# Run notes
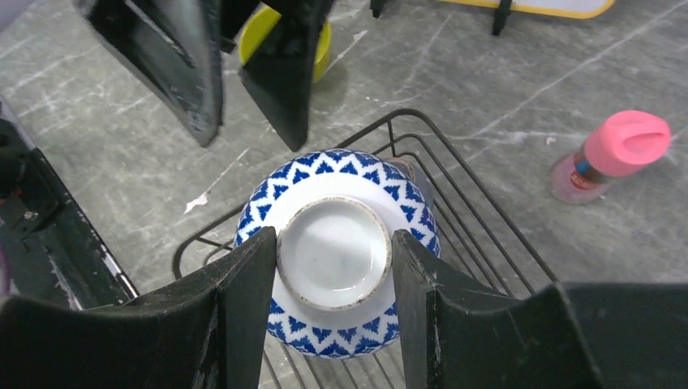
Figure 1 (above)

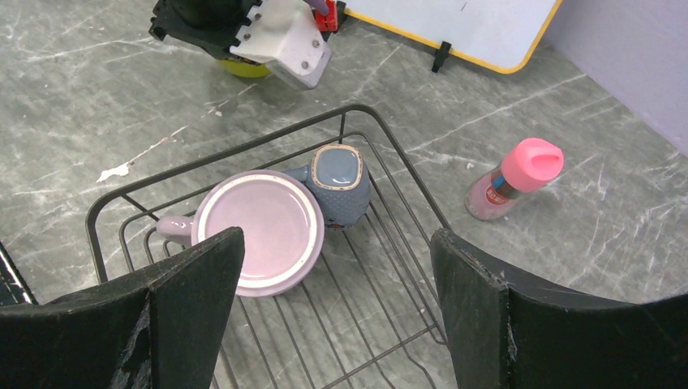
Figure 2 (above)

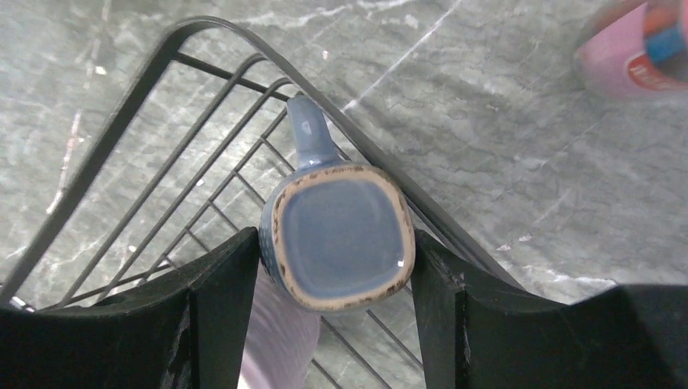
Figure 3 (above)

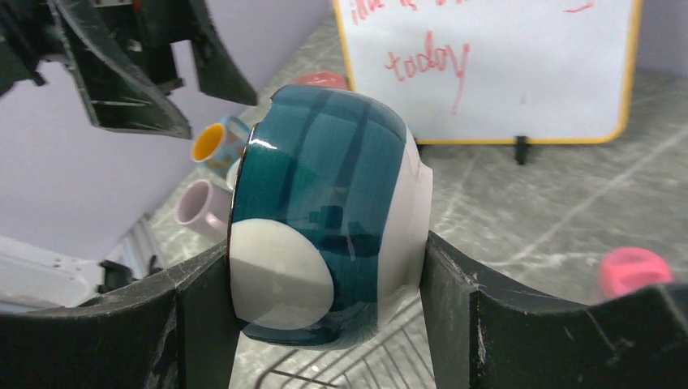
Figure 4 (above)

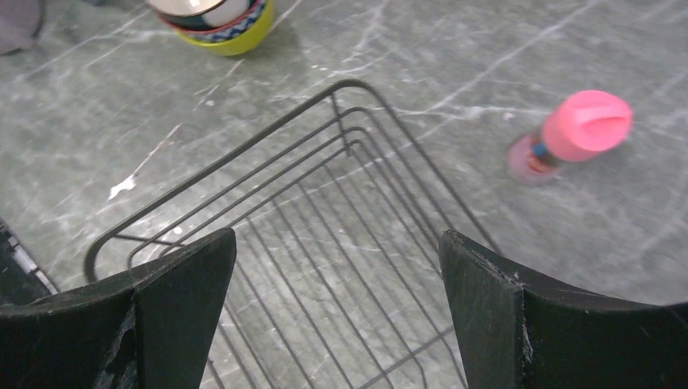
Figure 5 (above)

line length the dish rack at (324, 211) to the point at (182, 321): 256 mm
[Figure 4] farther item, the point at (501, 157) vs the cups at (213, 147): The cups at (213, 147)
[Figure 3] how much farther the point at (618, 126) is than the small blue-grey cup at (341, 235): 74 mm
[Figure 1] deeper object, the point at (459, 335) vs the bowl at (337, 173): The bowl at (337, 173)
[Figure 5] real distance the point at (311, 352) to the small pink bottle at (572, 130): 288 mm
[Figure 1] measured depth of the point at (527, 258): 351 mm
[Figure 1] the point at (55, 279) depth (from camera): 440 mm
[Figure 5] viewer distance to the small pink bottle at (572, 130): 223 mm
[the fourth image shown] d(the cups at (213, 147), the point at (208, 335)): 642 mm
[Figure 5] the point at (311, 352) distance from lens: 337 mm
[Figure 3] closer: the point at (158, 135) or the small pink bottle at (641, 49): The small pink bottle at (641, 49)
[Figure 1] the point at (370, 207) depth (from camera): 159 mm
